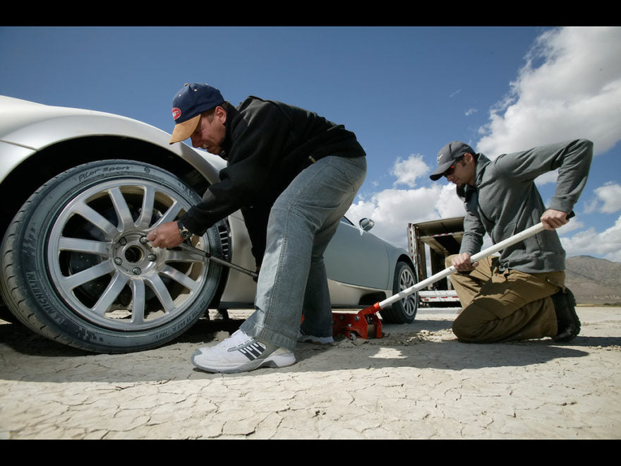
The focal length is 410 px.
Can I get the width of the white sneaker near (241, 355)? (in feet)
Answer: 0.4 ft.
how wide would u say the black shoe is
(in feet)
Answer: 0.3 ft.
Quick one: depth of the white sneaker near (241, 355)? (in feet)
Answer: 4.1 ft.
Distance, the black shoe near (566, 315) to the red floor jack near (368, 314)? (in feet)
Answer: 3.1 ft.
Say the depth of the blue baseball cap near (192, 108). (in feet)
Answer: 5.1 ft.
